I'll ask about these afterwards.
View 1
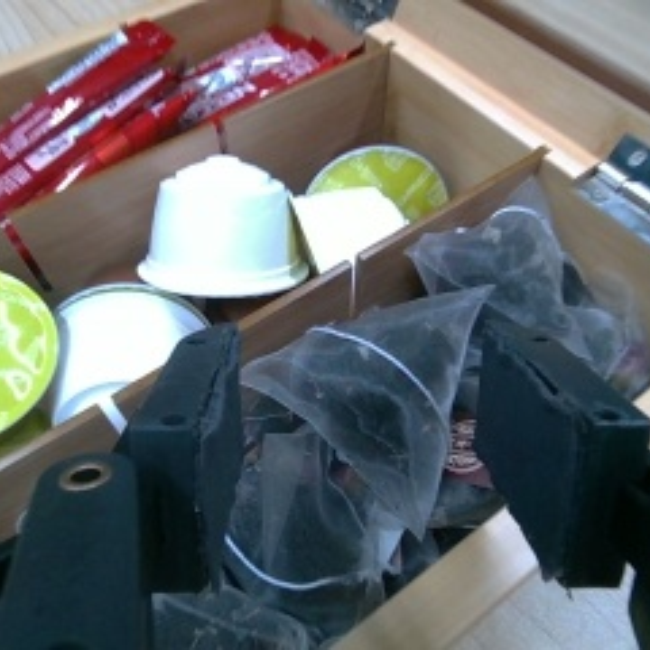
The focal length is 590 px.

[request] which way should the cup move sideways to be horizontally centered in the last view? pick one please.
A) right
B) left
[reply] A
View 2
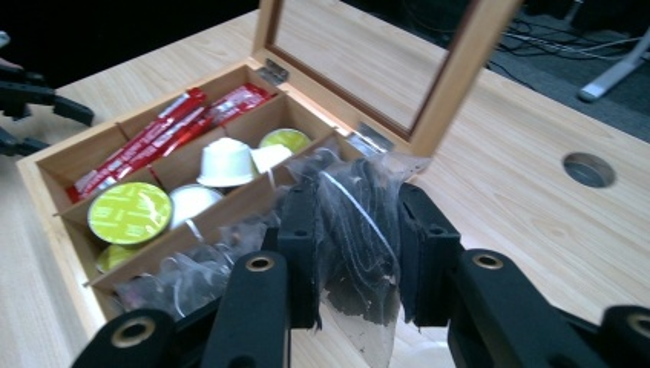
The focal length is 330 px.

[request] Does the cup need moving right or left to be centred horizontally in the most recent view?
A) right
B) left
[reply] A
